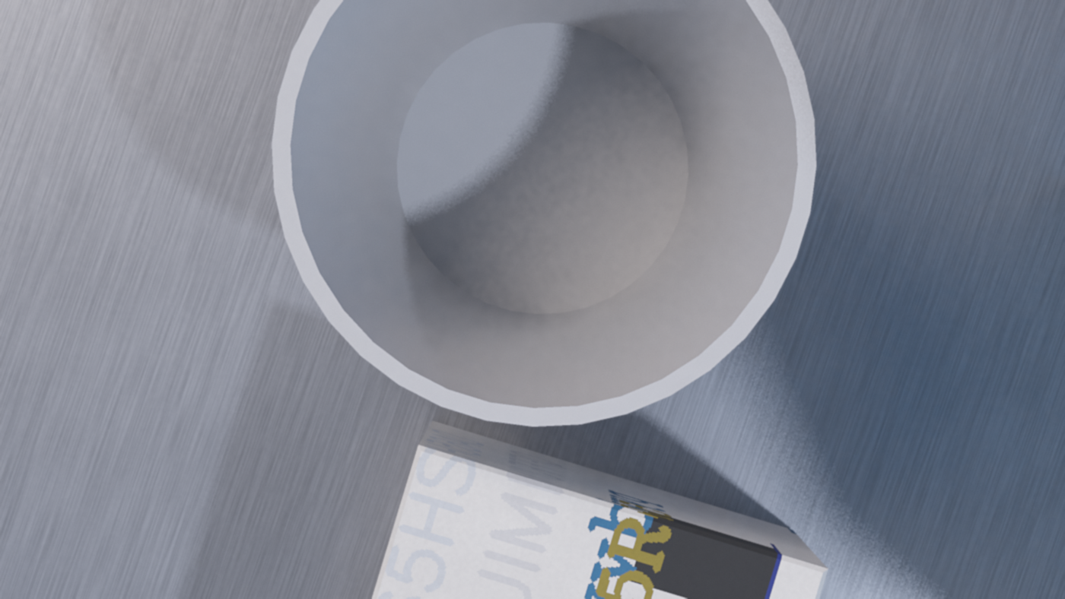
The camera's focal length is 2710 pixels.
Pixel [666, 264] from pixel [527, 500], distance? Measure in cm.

7.0 cm

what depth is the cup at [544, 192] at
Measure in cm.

52.3 cm

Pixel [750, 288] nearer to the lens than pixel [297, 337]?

yes

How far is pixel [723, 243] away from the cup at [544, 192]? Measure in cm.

5.4 cm

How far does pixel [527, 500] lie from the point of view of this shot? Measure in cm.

46.3 cm

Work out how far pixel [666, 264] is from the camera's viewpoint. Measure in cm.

51.3 cm

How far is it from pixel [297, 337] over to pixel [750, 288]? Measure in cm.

11.4 cm

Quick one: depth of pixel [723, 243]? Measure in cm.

48.0 cm

